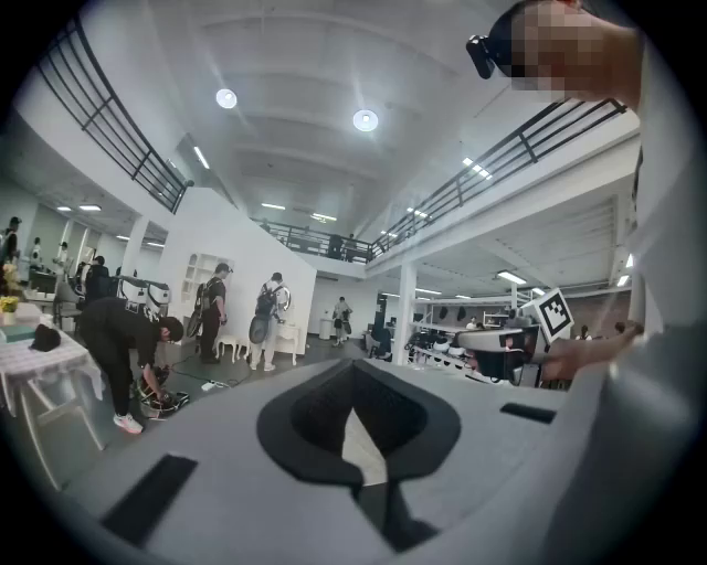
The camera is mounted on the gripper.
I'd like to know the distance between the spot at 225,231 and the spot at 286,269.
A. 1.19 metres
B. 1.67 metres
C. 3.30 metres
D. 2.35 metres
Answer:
B. 1.67 metres
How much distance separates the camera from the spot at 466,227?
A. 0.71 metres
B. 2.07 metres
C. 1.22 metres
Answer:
B. 2.07 metres
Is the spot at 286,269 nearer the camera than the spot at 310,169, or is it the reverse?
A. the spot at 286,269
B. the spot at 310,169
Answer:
A. the spot at 286,269
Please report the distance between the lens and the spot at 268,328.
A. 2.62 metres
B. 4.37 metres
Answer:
A. 2.62 metres
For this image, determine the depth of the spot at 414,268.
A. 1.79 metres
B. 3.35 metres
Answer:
B. 3.35 metres
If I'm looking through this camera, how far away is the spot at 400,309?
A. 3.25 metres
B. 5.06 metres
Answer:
A. 3.25 metres
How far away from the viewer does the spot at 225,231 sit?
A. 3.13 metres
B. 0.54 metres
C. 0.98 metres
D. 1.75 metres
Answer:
A. 3.13 metres
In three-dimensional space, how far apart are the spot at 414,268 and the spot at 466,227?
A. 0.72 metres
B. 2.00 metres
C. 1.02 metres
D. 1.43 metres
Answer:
D. 1.43 metres
